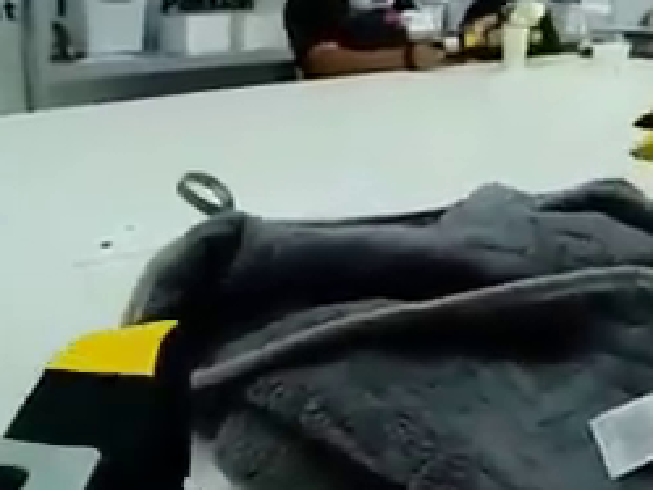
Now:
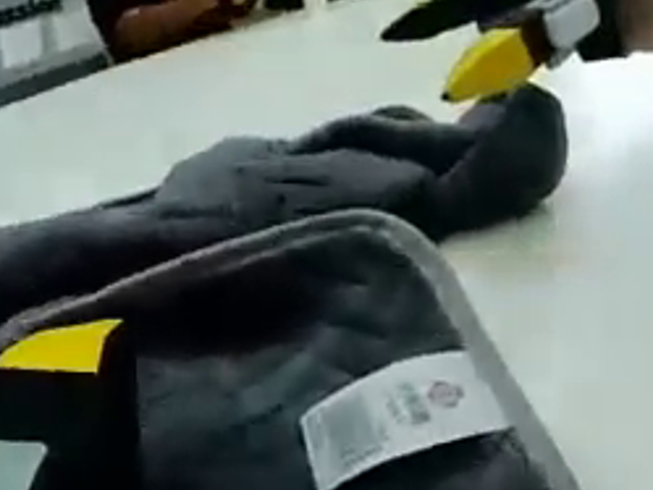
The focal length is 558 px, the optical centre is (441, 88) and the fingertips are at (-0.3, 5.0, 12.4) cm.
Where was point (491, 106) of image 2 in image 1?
out of view
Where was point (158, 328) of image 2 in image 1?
[465, 337]
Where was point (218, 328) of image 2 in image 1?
[513, 343]
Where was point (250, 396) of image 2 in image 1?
[547, 401]
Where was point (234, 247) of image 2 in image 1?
[546, 282]
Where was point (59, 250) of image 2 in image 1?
[362, 256]
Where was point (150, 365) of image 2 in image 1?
[470, 366]
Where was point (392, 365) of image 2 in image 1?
out of view
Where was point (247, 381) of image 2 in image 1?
[543, 388]
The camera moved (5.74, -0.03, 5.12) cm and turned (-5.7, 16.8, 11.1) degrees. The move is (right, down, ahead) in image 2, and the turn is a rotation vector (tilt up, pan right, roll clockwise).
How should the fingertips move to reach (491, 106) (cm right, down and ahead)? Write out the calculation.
In image 1: out of view, so can't triangulate
Depth ≈ 32.1 cm
Right of the camera = (x - centre x) × depth / focal length = (491 - 441) × 32.1 / 558 = 2.9 cm
Down from the camera = (y - centre y) × depth / focal length = (106 - 88) × 32.1 / 558 = 1.0 cm
From the fingertips = (right, down, depth) - fingertips = (2.9, 1.0, 32.1) - (-0.3, 5.0, 12.4) = (3.2, -4.0, 19.7) cm
Between the fingers? no
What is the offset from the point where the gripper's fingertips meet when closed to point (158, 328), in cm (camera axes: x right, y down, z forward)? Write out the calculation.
In image 1: (465, 337)
Lens distortion: too large to triangulate
Depth ≈ 14.2 cm
Right of the camera ≈ -8.6 cm
Down from the camera ≈ 7.3 cm
From the fingertips = (right, down, depth) - fingertips = (-8.6, 7.3, 14.2) - (-0.3, 5.0, 12.4) = (-8.3, 2.3, 1.8) cm
Between the fingers? no
